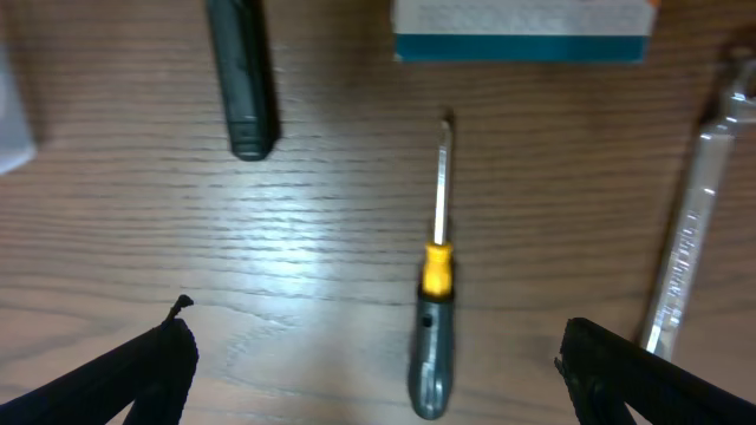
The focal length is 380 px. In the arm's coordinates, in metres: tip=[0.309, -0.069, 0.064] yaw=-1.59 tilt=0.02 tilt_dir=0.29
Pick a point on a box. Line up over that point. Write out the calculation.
Box: at (450, 30)
Where the gripper would land: (376, 220)
Gap right in the picture ≈ 0.022 m
Gap up in the picture ≈ 0.074 m
Picture right, in the arm's axes = (cos(yaw), sin(yaw)) = (cos(-1.59), sin(-1.59)) = (-0.019, -1.000)
Picture up, in the arm's axes = (-sin(yaw), cos(yaw)) = (1.000, -0.019)
Move = gap right * picture right + gap up * picture up = 0.022 * (-0.019, -1.000) + 0.074 * (1.000, -0.019) = (0.074, -0.023) m
Goal = tip + move = (0.309, -0.069) + (0.074, -0.023) = (0.383, -0.092) m
Distance to move = sqrt(0.074^2 + (-0.023)^2) = 0.077 m
Lined up to begin with (within 0.02 m)? 0.077 >= 0.02, so no
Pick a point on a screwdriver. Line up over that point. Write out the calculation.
Screwdriver: at (431, 361)
Where the gripper would land: (376, 220)
Gap right in the picture ≈ 0.026 m
Gap up in the picture ≈ -0.063 m
Picture right, in the arm's axes = (cos(yaw), sin(yaw)) = (cos(-1.59), sin(-1.59)) = (-0.019, -1.000)
Picture up, in the arm's axes = (-sin(yaw), cos(yaw)) = (1.000, -0.019)
Move = gap right * picture right + gap up * picture up = 0.026 * (-0.019, -1.000) + (-0.063) * (1.000, -0.019) = (-0.063, -0.025) m
Goal = tip + move = (0.309, -0.069) + (-0.063, -0.025) = (0.246, -0.094) m
Distance to move = sqrt((-0.063)^2 + (-0.025)^2) = 0.068 m
Lined up to begin with (within 0.02 m)? 0.068 >= 0.02, so no
